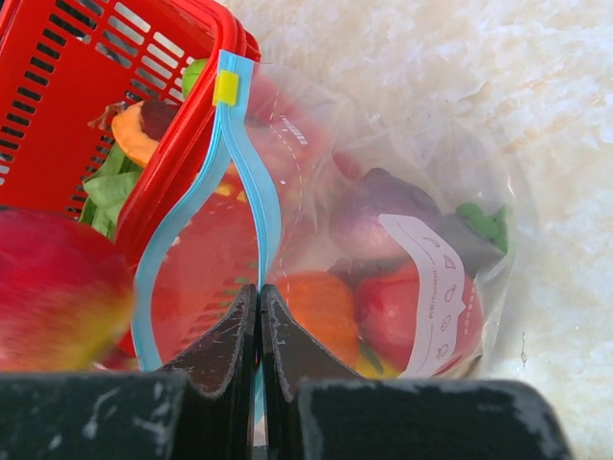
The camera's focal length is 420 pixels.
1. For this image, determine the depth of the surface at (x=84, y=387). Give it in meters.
Maybe 0.031 meters.
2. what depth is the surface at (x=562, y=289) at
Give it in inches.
The surface at (x=562, y=289) sits about 12.5 inches away.
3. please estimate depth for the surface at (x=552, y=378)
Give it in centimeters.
That's 31.4 centimeters.
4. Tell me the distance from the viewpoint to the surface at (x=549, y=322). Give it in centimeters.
It's 32.0 centimeters away.
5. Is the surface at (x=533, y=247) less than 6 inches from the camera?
No.
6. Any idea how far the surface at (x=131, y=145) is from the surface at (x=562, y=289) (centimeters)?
About 39.6 centimeters.
